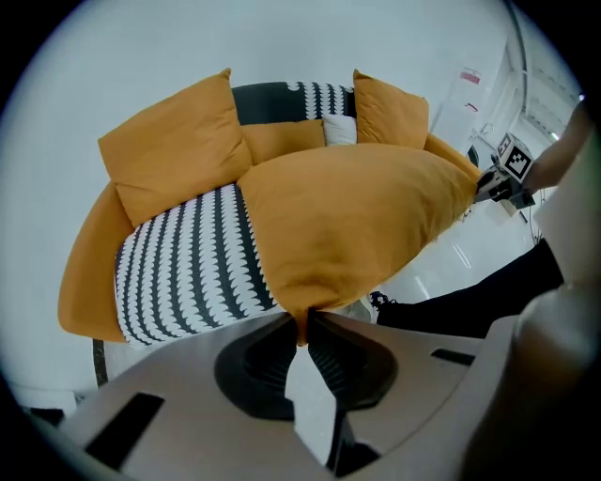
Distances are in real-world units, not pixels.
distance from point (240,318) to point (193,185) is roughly 413mm
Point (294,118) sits 460mm from the camera.
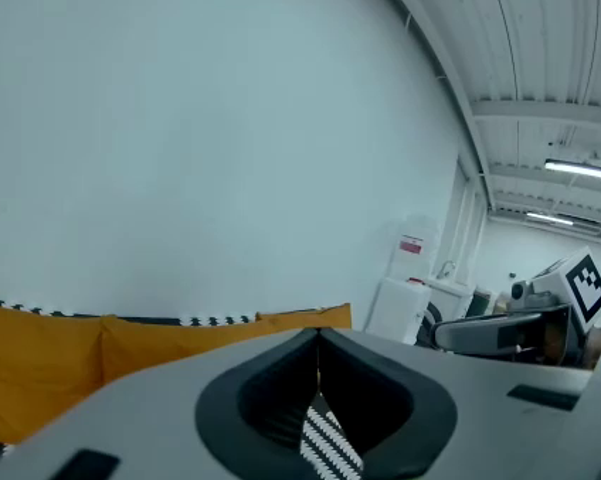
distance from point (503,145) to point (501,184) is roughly 1893mm
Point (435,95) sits 1493mm from the camera.
